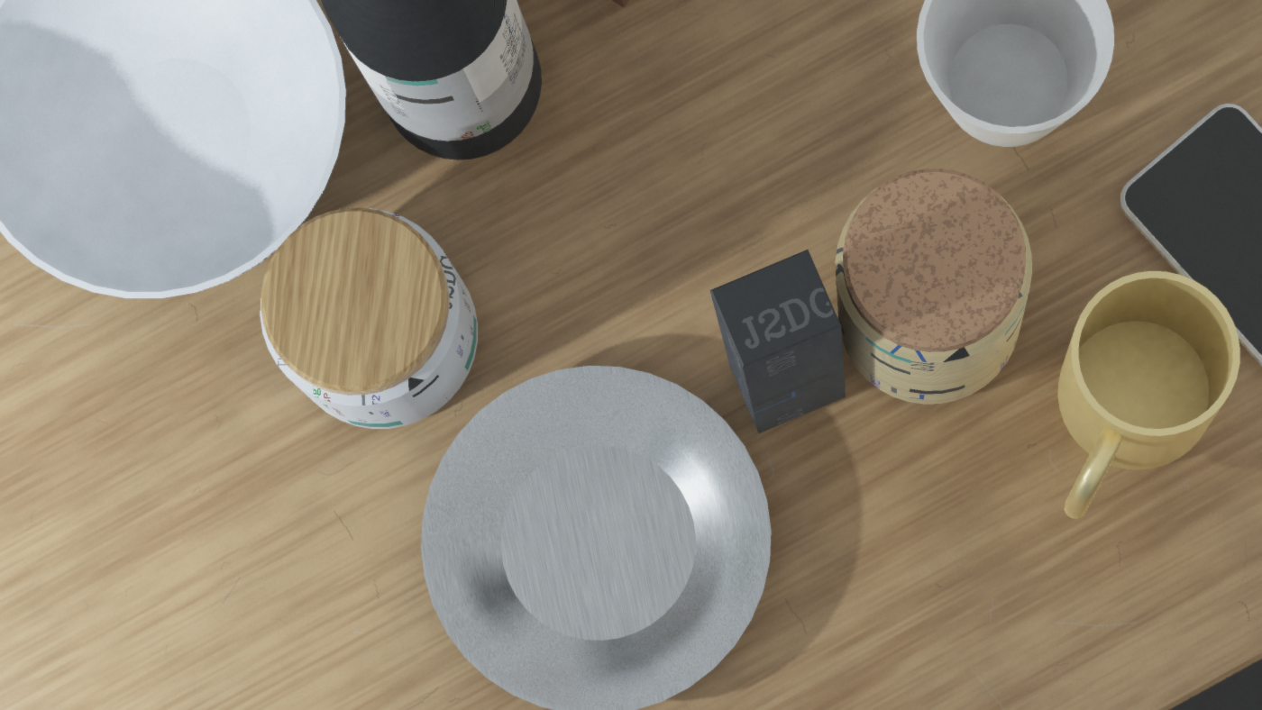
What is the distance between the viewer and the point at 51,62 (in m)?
1.584

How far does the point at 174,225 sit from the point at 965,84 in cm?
37.6

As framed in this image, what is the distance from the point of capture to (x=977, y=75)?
1.565m

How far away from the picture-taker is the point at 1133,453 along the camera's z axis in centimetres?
148.4

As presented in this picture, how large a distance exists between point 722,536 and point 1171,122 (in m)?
0.283

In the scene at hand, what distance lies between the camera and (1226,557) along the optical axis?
5.000ft

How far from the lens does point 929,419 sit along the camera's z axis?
1.544 meters

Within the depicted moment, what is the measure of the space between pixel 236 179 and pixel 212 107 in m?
0.037

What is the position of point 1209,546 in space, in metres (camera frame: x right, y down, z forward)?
(0.262, 0.087, 1.525)

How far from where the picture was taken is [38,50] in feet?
5.181

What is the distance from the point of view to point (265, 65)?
62.43 inches

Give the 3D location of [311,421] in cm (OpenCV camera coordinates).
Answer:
(-14.8, 3.1, 156.5)

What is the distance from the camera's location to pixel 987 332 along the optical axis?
4.625ft

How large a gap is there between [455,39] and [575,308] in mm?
208
